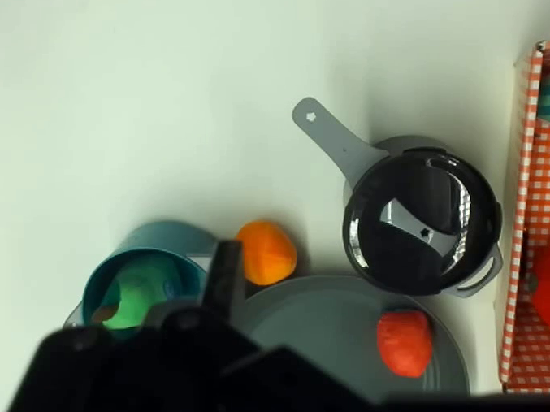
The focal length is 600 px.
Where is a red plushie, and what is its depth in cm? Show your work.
Position in the image: (404, 334)
Endpoints: (404, 310), (404, 376)
Span in pixels = 376 − 310 = 66 px
Real span ≈ 5.6 cm
Depth = focal length × real span ÷ span in pixels = 600 × 5.6 ÷ 66 = 50.9 cm
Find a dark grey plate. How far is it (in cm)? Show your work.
Position in the image: (314, 314)
Endpoints: (269, 288), (468, 388)
Span in pixels = √((468 − 269)² + (388 − 288)²) = 223 px
Real span ≈ 20.5 cm
Depth = focal length × real span ÷ span in pixels = 600 × 20.5 ÷ 223 = 55.2 cm
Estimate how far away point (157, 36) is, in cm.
50.2
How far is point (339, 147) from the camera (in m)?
0.45
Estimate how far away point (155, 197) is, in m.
0.54
